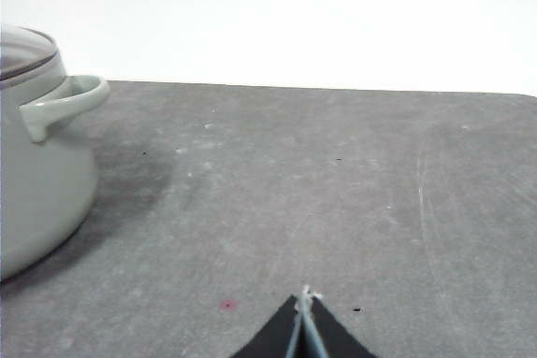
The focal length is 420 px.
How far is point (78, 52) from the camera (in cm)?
67.5
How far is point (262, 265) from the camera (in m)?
0.327
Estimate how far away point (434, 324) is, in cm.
28.2
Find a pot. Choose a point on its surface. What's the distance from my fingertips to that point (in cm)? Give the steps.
Where the fingertips would meet: pixel (306, 304), depth ~ 13.4 cm
Pot: pixel (49, 164), depth ~ 28.7 cm
Forward = object depth - fingertip depth = 28.7 - 13.4 = 15.3 cm
Right of the fingertips ~ -17.4 cm
Down from the fingertips ~ -6.6 cm
Total distance = sqrt(forward**2 + right**2 + down**2) = sqrt(15.3**2 + (-17.4)**2 + (-6.6)**2) = 24.1 cm
